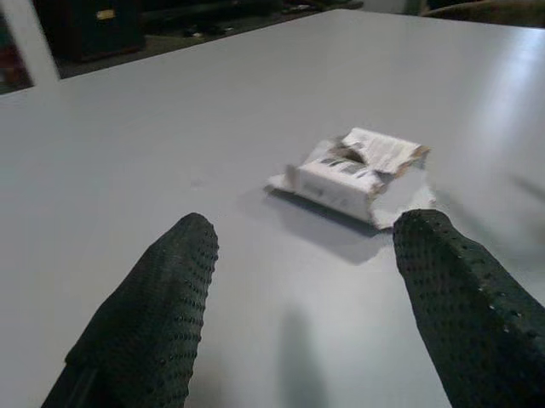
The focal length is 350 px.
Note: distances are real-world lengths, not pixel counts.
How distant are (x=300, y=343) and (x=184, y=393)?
0.375ft

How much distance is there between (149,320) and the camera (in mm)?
60

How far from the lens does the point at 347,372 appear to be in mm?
164

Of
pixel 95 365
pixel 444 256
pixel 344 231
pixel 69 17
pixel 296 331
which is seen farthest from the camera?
pixel 69 17

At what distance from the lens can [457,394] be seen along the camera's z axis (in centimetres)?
6.8

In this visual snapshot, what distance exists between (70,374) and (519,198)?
32.9 centimetres

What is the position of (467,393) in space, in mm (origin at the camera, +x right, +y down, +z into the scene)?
(36, 36, 65)

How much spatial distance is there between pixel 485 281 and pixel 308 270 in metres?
0.158

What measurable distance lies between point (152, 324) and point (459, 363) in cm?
5.9

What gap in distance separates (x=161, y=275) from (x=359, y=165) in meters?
0.216

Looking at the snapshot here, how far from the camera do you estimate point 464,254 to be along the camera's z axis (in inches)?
2.78

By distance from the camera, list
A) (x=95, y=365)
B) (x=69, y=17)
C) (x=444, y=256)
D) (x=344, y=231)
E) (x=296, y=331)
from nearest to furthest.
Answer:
1. (x=95, y=365)
2. (x=444, y=256)
3. (x=296, y=331)
4. (x=344, y=231)
5. (x=69, y=17)

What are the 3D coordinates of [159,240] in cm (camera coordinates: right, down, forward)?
(-2.8, 0.9, 8.1)

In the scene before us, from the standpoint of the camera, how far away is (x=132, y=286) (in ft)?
0.215

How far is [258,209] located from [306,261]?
6.5cm

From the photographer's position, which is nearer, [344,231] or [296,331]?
[296,331]

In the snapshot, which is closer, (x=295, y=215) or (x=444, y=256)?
(x=444, y=256)

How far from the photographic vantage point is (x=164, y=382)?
0.063 m

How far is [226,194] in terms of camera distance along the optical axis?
0.287m

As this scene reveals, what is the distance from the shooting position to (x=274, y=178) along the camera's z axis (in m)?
0.285

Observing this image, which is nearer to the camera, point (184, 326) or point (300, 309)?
point (184, 326)

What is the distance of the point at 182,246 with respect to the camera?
0.257ft

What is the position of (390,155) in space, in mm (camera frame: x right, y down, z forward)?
(90, -38, 275)
